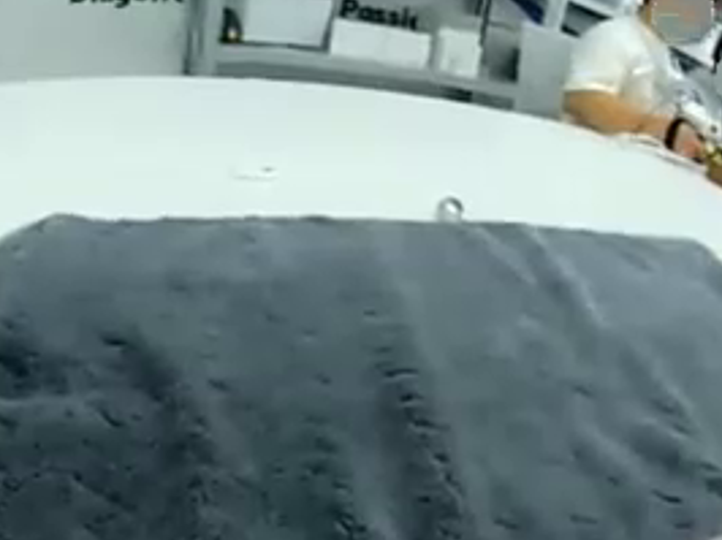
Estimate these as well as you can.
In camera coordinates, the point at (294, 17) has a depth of 2.27 metres.
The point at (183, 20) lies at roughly 2.41 metres from the camera.
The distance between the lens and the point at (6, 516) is 0.15 metres.
